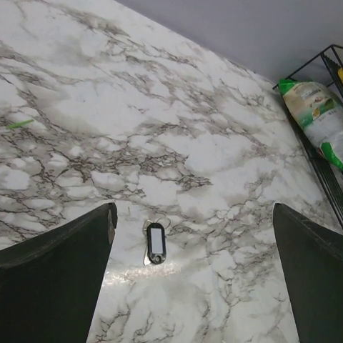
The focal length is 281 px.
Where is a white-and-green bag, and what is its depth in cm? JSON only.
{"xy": [322, 125], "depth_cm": 65.4}
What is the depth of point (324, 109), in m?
0.66
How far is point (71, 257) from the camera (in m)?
0.10
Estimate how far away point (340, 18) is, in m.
0.61
